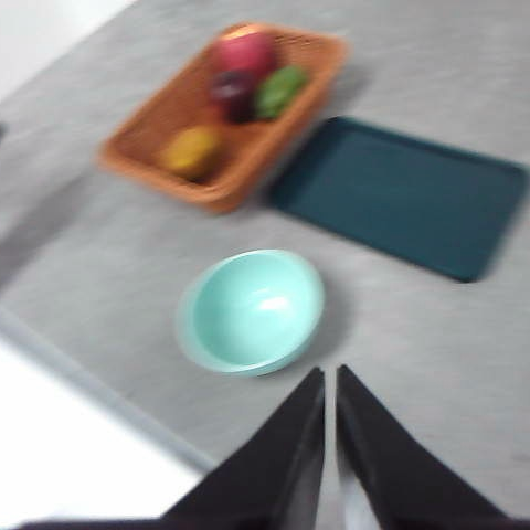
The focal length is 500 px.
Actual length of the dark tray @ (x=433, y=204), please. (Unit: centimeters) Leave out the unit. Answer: 26.0
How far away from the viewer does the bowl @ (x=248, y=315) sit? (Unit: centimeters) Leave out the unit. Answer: 48.4
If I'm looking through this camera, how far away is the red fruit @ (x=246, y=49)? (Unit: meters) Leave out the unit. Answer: 0.635
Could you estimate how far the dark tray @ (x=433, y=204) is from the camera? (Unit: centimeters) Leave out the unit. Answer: 54.0
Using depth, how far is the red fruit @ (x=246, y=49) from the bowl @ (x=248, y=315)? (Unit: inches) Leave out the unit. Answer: 14.1
